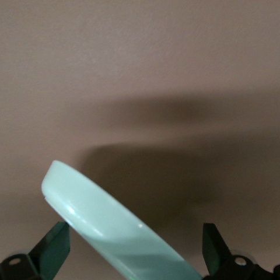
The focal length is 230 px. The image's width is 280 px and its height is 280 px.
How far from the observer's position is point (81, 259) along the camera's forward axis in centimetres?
27.0

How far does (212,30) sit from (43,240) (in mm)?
202

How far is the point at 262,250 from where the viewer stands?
0.854ft

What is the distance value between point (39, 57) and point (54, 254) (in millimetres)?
163

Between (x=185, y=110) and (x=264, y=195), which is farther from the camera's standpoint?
(x=264, y=195)

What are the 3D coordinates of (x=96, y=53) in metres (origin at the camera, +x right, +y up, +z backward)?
(-0.039, 0.077, -0.203)

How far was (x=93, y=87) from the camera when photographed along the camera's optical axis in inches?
8.34

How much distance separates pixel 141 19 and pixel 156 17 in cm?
1.3

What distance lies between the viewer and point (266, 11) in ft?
0.62

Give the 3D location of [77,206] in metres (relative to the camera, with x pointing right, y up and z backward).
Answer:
(-0.032, -0.035, -0.118)

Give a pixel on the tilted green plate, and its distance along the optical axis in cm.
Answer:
[108, 227], 11.4 cm

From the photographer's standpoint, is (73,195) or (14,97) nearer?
(73,195)

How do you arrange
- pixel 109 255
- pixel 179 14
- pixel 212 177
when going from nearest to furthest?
pixel 109 255
pixel 179 14
pixel 212 177

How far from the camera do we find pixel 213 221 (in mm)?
250

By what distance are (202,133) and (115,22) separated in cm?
12.8

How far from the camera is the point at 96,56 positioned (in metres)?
0.20

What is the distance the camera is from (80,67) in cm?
20.7

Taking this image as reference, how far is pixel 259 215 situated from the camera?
0.25 m
